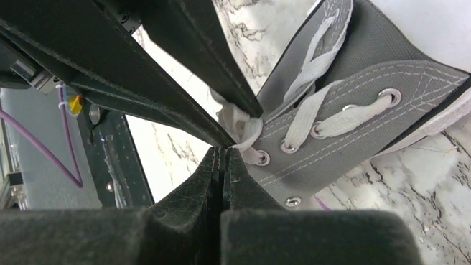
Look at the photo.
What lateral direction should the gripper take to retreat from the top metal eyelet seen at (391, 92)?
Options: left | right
left
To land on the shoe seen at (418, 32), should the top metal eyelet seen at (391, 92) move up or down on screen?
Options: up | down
up
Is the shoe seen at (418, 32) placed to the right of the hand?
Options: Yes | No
Yes
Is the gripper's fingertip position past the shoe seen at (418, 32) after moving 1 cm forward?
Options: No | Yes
No
